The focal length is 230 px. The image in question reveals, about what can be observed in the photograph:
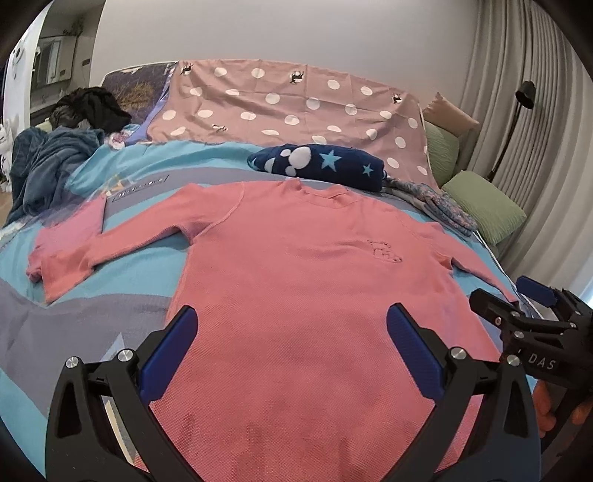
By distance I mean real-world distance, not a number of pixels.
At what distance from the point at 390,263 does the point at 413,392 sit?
18.1 cm

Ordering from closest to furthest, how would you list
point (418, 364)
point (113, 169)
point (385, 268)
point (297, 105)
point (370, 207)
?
point (418, 364) < point (385, 268) < point (370, 207) < point (113, 169) < point (297, 105)

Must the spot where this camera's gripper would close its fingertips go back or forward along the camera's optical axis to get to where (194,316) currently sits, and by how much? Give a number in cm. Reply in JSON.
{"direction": "back", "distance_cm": 2.7}

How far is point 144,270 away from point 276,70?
1167 millimetres

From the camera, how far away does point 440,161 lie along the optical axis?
1138 millimetres

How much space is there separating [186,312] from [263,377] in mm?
87

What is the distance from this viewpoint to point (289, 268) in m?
0.25

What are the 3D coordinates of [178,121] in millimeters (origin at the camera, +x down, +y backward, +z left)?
(-532, -812, 510)

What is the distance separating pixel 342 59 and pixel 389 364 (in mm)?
1416

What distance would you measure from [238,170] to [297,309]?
0.41 m

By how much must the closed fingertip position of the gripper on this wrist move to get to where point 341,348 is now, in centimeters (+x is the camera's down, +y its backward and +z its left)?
(5.7, -4.7, -4.2)

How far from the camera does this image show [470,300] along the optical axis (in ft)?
0.43

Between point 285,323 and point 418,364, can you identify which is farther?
point 285,323

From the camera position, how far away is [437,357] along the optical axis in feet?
0.20

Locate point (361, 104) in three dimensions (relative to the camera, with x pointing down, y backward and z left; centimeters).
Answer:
(-72.6, -100.8, -36.0)

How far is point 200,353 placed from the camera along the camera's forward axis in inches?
5.89

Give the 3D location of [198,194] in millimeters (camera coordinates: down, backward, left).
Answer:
(-74, -329, 148)

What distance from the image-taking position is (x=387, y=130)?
1.02 metres

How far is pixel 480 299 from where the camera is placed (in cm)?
12.0

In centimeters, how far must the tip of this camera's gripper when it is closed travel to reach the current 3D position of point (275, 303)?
7.9

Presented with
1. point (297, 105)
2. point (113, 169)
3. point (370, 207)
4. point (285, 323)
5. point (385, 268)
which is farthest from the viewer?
point (297, 105)

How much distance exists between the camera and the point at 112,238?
26.0 centimetres

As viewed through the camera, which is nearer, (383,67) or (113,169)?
(113,169)

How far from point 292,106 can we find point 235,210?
88.1 centimetres

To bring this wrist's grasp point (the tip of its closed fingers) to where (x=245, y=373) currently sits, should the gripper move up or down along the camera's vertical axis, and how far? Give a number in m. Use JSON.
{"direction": "down", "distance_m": 0.063}

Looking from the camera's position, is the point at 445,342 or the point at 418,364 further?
the point at 445,342

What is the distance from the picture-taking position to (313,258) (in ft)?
0.88
